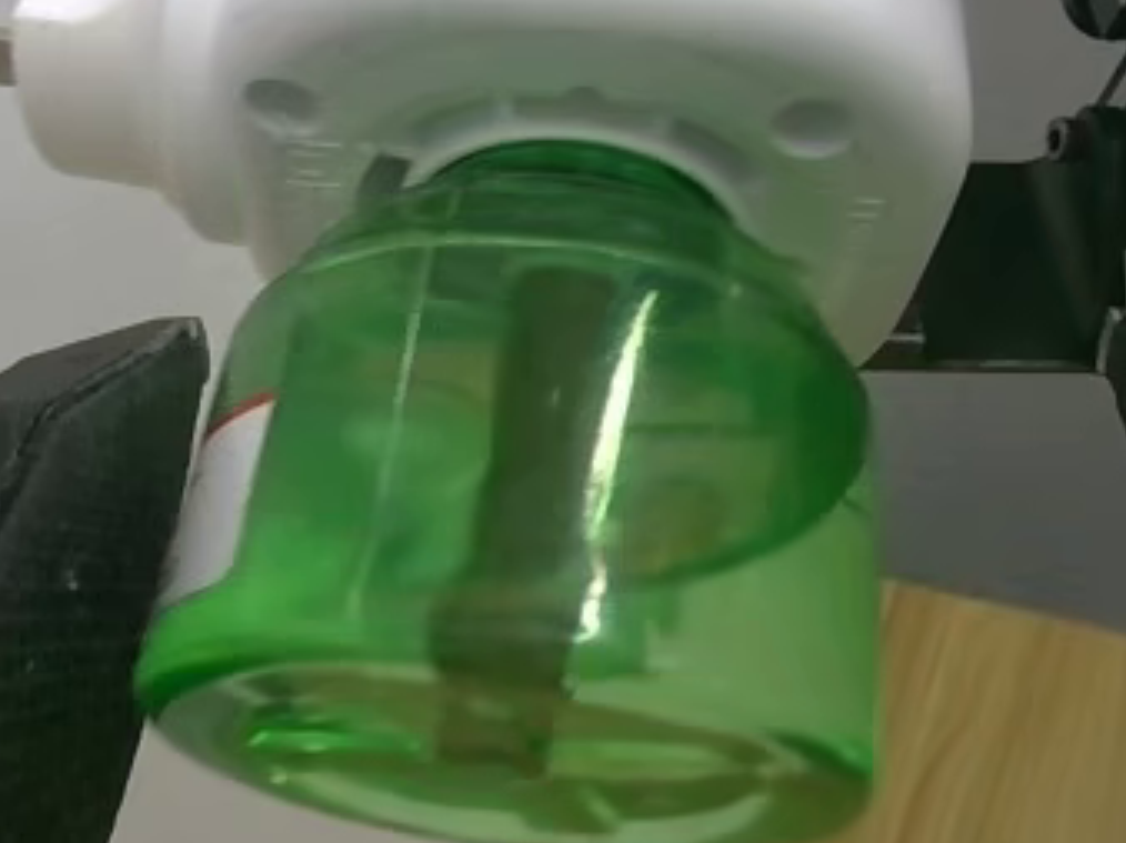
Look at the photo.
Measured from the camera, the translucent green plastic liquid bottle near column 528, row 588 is 0.065m away.
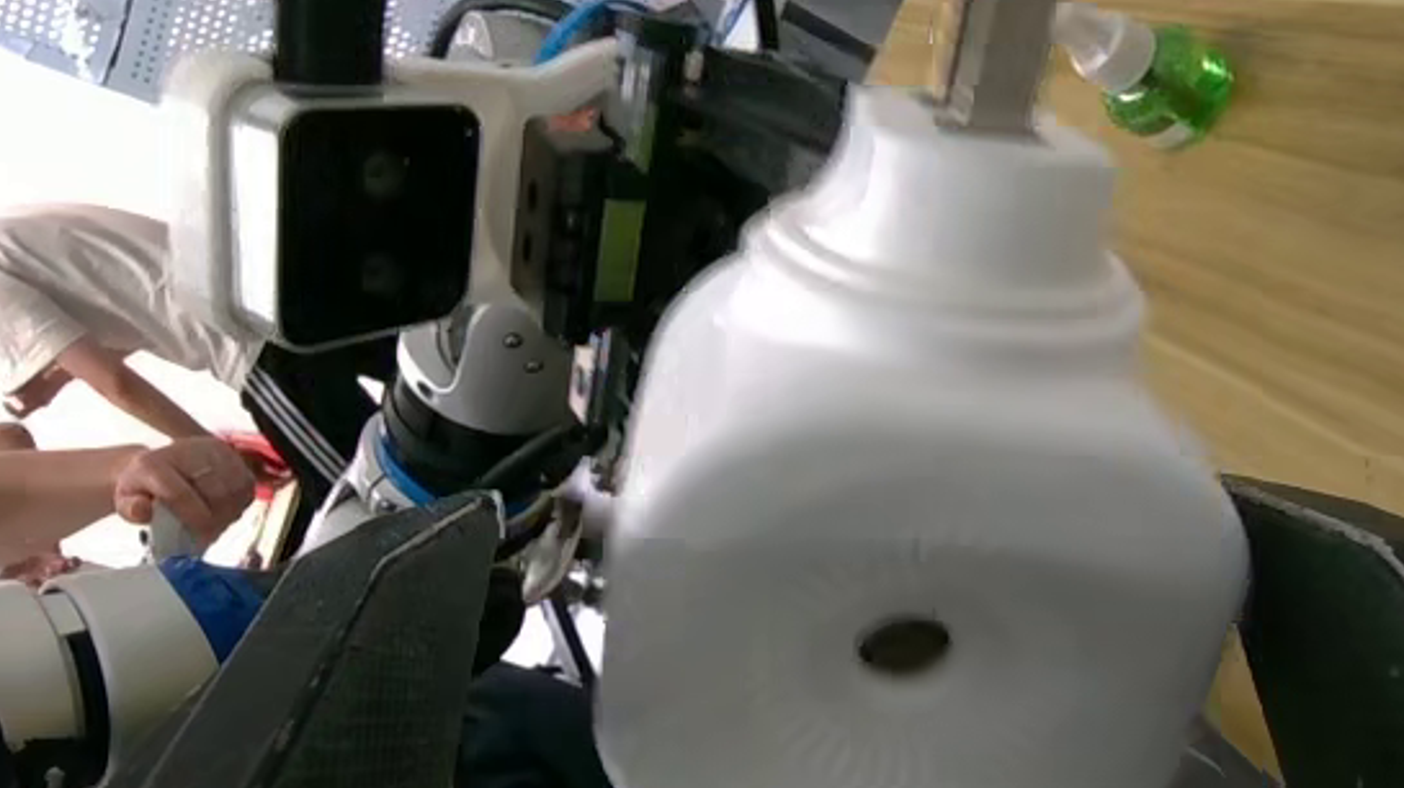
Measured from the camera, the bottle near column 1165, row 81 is 0.388m away.
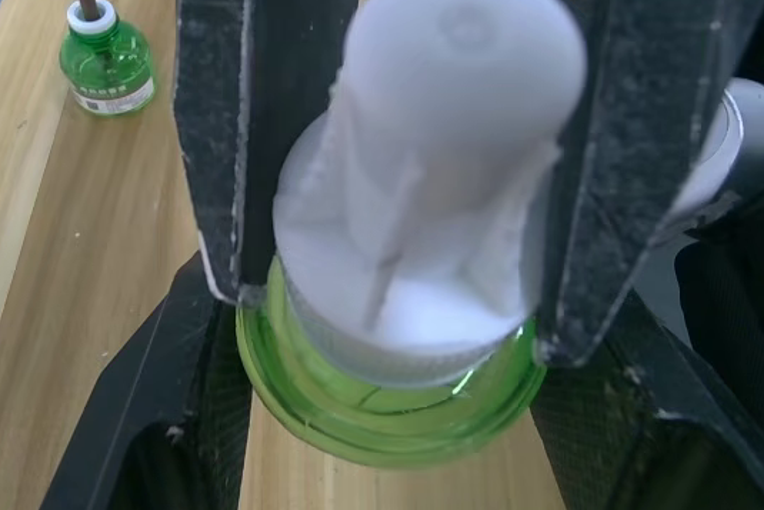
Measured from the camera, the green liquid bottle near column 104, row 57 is 0.268m away.
